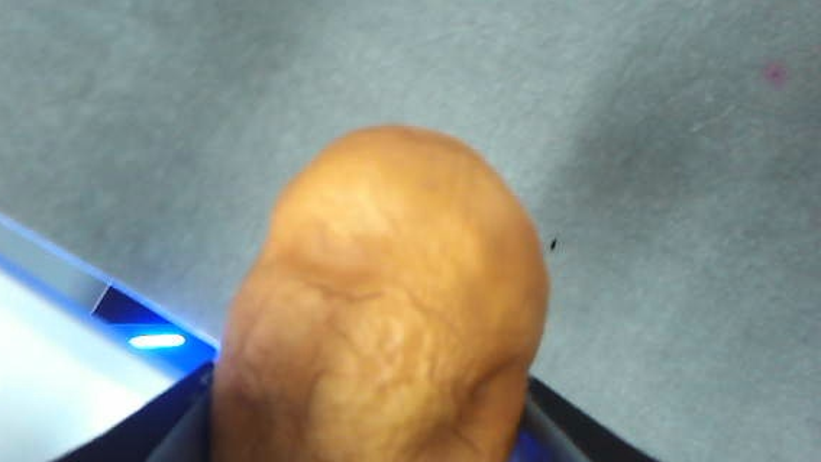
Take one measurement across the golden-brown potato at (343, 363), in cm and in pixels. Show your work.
Actual span ≈ 5.1 cm
Opposite edges: (224, 333), (523, 410)
Span in the image = √((523 - 224)² + (410 - 333)²) = 309 px
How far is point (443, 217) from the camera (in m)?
0.097
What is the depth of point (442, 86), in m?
0.334
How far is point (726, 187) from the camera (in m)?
0.321
